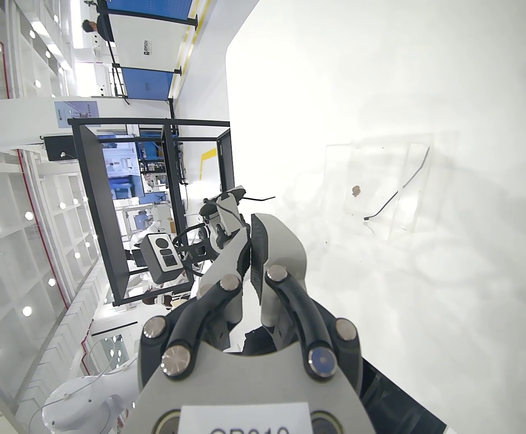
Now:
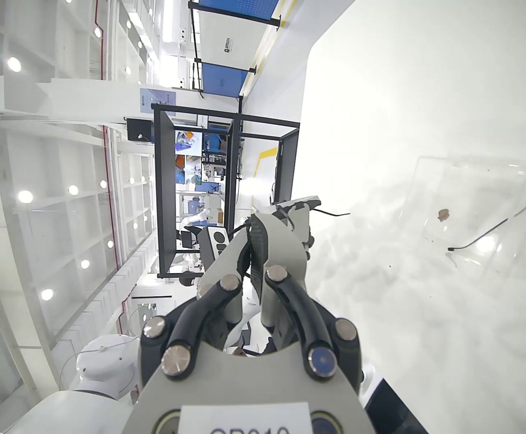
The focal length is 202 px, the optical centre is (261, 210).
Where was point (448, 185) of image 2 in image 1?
[355, 165]
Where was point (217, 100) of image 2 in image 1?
[145, 105]
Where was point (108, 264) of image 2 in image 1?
[54, 305]
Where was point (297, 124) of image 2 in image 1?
[228, 123]
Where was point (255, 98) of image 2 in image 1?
[186, 99]
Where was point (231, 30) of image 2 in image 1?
[148, 32]
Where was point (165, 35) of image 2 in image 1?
[76, 42]
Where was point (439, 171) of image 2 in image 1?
[346, 154]
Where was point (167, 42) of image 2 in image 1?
[79, 48]
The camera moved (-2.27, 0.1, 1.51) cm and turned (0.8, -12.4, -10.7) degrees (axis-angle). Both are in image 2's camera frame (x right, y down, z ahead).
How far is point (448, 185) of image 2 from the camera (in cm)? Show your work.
In image 1: (355, 165)
Lens distortion: too large to triangulate
Depth ≈ 20.8 cm
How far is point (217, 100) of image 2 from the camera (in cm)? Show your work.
In image 1: (145, 105)
Lens distortion: small
Corrected for the turn = (145, 105) rotated by (-0.8, 12.4, 10.7) degrees = (216, 103)
Shift in y = 103 - 100 = 3 px, too small to triangulate
Depth ≈ 353.8 cm
